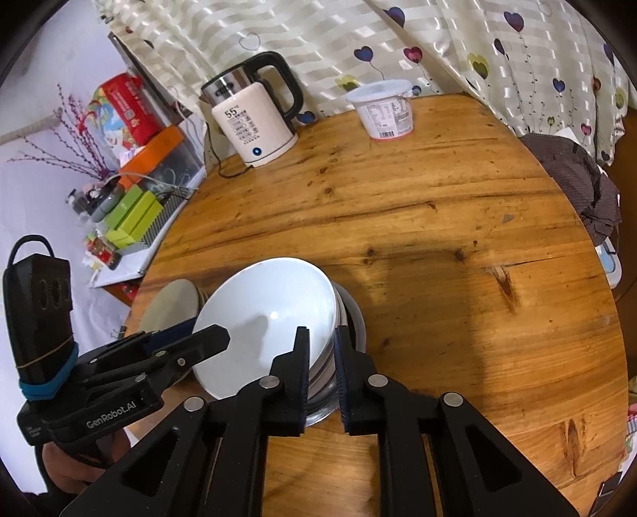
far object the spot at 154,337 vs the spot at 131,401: The spot at 154,337.
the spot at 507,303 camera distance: 0.156 m.
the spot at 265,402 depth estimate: 0.068 m.
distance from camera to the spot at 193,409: 0.060 m.
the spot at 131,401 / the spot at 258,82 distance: 0.559 m.
